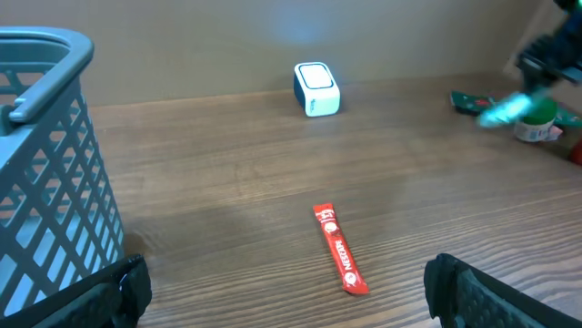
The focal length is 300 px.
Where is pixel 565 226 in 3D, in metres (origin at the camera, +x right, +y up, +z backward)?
(0.461, -0.104, -0.495)

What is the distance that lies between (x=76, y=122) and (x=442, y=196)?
0.546 meters

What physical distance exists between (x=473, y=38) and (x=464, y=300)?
1026 millimetres

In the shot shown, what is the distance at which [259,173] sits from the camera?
0.549 meters

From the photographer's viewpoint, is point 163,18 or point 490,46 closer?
point 163,18

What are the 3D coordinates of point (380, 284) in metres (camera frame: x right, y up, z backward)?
(0.119, -0.162, -0.398)

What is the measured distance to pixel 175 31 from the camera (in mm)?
639

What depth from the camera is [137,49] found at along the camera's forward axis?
641mm

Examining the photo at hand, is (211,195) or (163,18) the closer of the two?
(211,195)

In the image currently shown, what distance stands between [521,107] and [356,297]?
474 millimetres

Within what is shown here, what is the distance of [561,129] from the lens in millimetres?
675

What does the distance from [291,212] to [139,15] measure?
20.10 inches

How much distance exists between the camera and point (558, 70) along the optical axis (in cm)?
47.6

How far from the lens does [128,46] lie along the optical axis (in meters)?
0.632

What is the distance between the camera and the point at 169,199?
1.603ft

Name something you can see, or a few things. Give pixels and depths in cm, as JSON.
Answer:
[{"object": "dark green pouch", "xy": [468, 98], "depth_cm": 80.3}, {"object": "green-lidded jar", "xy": [536, 123], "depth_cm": 65.1}]

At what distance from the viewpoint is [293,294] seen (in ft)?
1.249

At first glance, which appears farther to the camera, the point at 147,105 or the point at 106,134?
the point at 147,105
